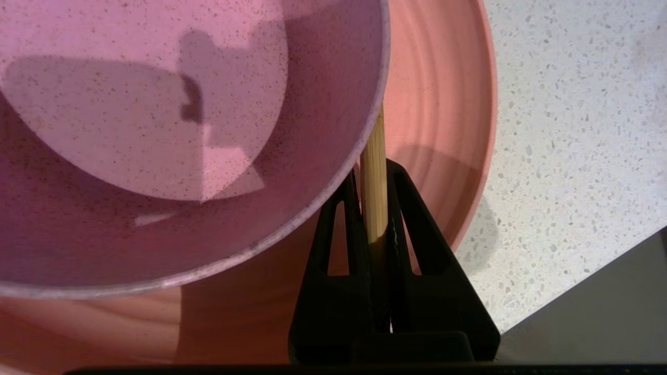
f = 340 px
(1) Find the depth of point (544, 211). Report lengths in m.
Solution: It's about 0.181 m away.
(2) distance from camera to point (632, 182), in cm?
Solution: 20.9 cm or so.
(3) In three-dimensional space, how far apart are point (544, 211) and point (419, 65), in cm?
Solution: approx 10.9 cm
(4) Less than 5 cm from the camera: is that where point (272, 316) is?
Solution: No
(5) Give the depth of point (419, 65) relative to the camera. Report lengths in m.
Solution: Close to 0.142 m.
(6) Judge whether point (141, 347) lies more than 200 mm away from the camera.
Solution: No
